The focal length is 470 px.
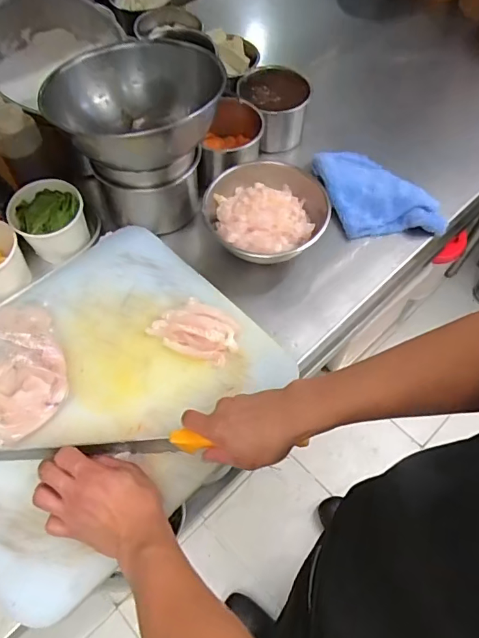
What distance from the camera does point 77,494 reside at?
443 mm

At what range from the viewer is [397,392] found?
389 millimetres

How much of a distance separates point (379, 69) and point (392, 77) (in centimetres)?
3.6

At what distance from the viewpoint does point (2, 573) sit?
1.500 ft

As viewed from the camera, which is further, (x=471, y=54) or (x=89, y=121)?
(x=471, y=54)

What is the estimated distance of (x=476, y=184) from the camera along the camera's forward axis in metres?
1.339

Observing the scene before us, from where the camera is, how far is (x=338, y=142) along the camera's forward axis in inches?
45.75

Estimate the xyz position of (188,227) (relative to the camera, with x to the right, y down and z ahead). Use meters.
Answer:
(-0.078, -0.141, 0.718)

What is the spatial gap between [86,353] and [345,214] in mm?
418

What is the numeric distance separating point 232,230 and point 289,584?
942 mm

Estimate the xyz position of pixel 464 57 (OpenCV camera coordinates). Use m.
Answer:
(0.456, -0.532, 0.949)

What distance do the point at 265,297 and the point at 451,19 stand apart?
2.453ft

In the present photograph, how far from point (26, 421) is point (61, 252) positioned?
24.2 cm

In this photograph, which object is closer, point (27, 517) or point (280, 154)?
point (27, 517)

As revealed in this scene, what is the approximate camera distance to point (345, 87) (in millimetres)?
1027

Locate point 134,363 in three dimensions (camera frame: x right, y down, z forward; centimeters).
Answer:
(-12.7, 5.4, 56.7)

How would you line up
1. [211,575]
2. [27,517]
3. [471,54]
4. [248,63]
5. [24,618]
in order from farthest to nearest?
[211,575], [471,54], [248,63], [27,517], [24,618]

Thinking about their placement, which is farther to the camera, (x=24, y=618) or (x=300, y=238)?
(x=300, y=238)

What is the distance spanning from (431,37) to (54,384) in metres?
0.949

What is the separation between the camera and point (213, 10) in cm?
125.0

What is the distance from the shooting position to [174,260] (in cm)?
65.1

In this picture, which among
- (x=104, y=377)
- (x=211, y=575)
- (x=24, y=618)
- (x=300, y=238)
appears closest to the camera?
(x=24, y=618)

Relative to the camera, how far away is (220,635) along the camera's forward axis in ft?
1.005
